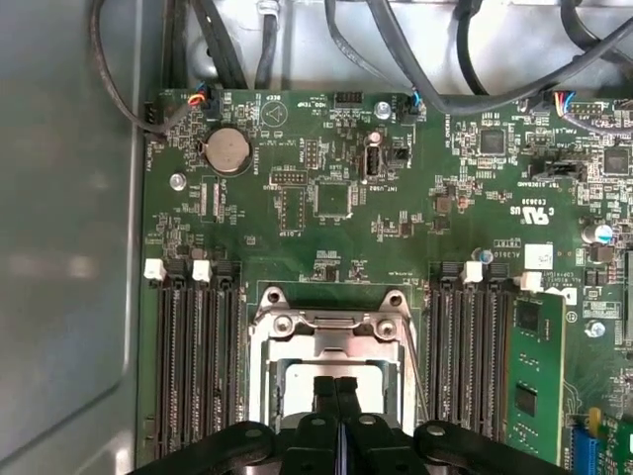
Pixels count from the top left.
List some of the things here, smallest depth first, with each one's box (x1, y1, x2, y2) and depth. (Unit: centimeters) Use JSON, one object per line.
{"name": "black cable", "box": [366, 0, 633, 115], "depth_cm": 13.3}
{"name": "black cable", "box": [562, 113, 633, 135], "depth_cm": 16.5}
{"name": "black memory slot", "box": [493, 290, 512, 441], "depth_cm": 17.4}
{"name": "black memory slot", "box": [481, 291, 497, 437], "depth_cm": 17.5}
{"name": "black memory slot", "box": [471, 292, 484, 433], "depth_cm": 17.6}
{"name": "black memory slot", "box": [459, 288, 476, 428], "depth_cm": 17.7}
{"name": "black memory slot", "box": [449, 291, 464, 425], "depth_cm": 17.7}
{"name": "black memory slot", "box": [438, 284, 453, 421], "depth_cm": 17.8}
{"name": "black memory slot", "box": [181, 288, 196, 445], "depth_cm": 17.8}
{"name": "black memory slot", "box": [427, 290, 442, 420], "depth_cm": 17.8}
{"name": "black memory slot", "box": [218, 278, 240, 428], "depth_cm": 17.8}
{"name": "black memory slot", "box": [169, 286, 187, 451], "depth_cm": 17.9}
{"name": "black memory slot", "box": [154, 287, 171, 459], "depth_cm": 17.9}
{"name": "green motherboard", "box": [137, 91, 633, 474], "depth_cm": 18.1}
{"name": "black cable", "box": [454, 0, 489, 96], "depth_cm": 18.8}
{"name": "black cable", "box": [191, 0, 248, 89], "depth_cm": 19.3}
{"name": "black cable", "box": [254, 14, 278, 89], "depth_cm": 19.6}

